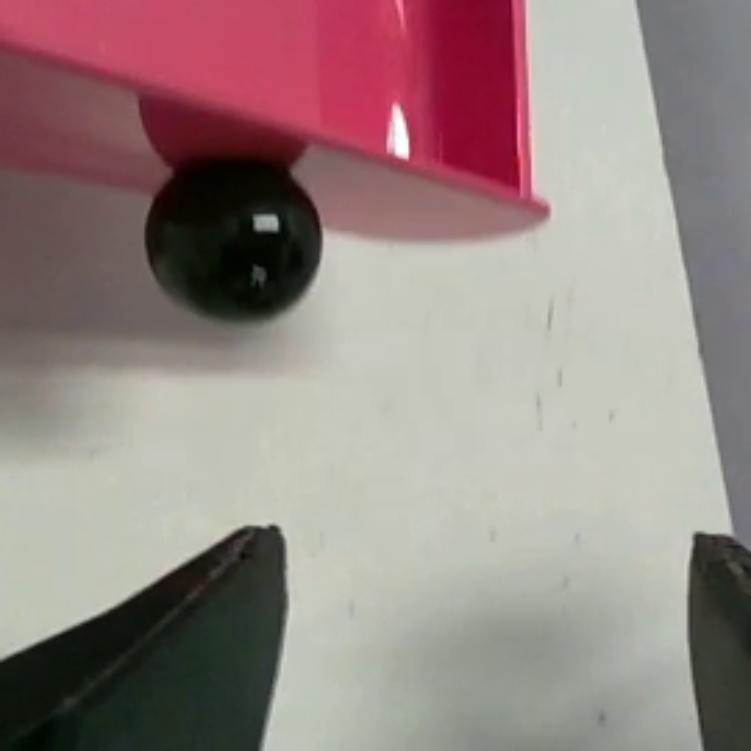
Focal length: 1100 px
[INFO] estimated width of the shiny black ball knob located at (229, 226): 29 millimetres.
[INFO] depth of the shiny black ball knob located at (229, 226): 182 millimetres.
